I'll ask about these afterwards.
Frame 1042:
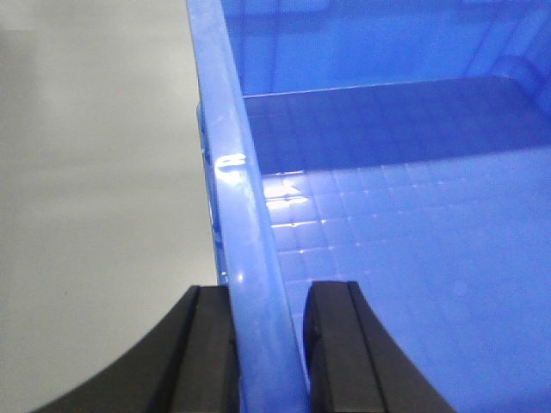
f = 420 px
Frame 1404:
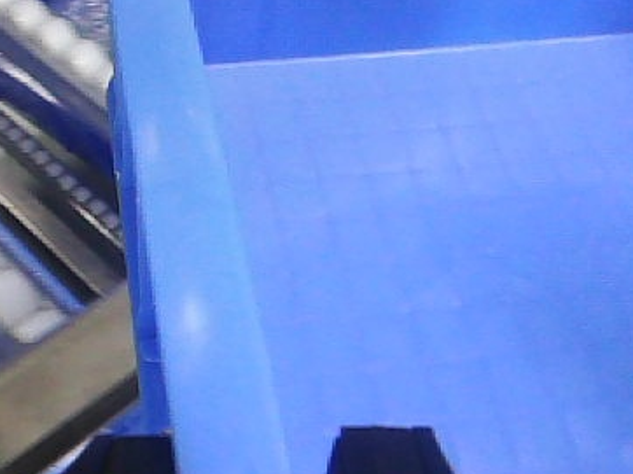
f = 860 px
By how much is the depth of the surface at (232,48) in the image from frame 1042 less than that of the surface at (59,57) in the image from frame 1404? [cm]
27.4 centimeters
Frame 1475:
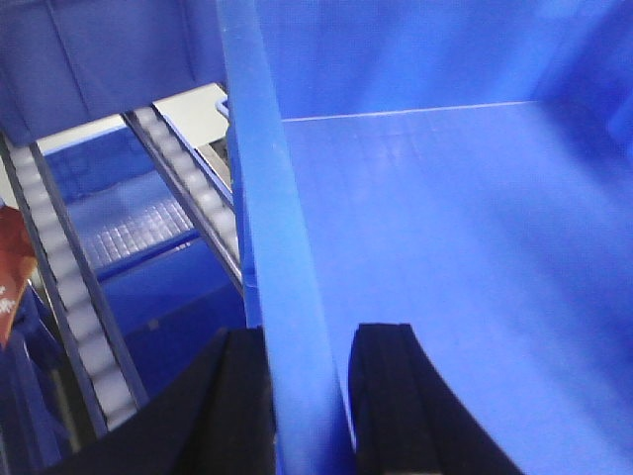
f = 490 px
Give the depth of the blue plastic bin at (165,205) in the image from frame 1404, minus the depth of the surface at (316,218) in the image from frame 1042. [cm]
-17.1 centimeters
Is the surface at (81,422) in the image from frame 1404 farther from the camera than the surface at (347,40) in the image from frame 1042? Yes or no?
yes
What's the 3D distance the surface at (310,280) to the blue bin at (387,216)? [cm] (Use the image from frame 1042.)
8.3 centimeters
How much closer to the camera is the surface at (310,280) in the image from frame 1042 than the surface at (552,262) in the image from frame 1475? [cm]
4.5 centimeters
